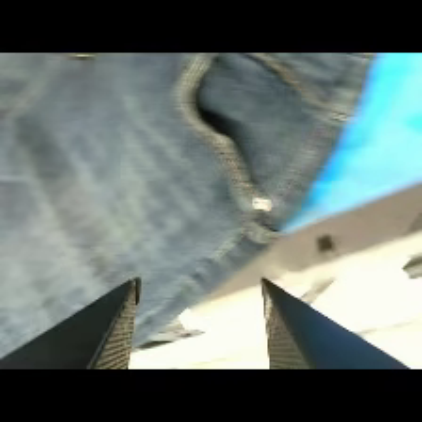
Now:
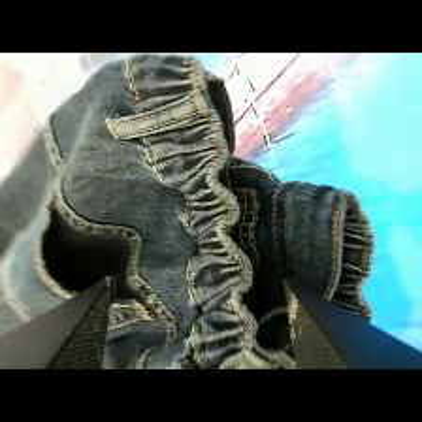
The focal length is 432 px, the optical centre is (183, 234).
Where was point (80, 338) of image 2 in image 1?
on the gripper
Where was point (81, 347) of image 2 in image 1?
on the gripper
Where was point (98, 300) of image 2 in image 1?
on the gripper
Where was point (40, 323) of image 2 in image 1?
on the gripper
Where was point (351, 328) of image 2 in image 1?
on the gripper
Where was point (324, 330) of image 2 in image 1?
on the gripper
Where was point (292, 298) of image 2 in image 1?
on the gripper
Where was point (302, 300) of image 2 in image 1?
on the gripper
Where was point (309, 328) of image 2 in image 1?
on the gripper
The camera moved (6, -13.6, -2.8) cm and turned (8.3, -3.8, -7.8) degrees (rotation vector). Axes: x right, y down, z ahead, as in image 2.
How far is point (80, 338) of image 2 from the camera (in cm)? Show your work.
In image 1: it moves with the camera, so can't triangulate
Estimated depth ~ 13.0 cm
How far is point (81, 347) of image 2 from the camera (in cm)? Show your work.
In image 1: it moves with the camera, so can't triangulate
Estimated depth ~ 13.2 cm
